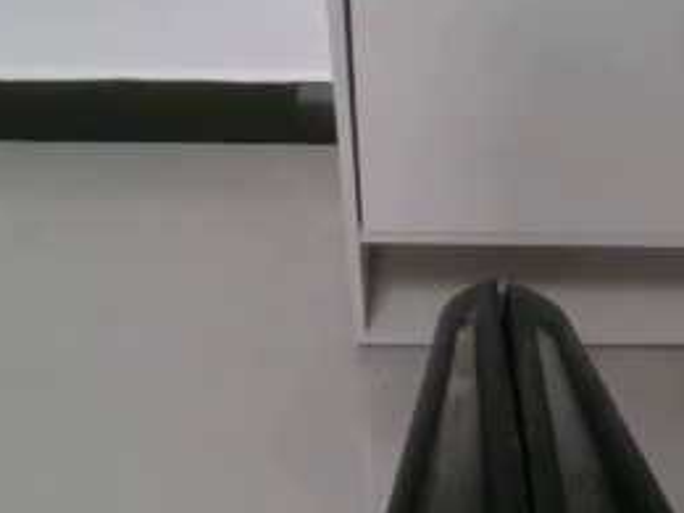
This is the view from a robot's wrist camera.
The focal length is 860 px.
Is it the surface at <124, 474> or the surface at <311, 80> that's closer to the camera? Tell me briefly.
Should be the surface at <124, 474>.
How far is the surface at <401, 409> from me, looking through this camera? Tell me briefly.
Estimated at 57.2 cm.
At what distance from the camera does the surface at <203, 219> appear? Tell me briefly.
About 68.4 cm.
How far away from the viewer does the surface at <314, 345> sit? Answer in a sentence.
The depth is 60.4 cm.
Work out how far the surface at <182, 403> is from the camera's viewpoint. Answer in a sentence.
It's roughly 57.9 cm from the lens.
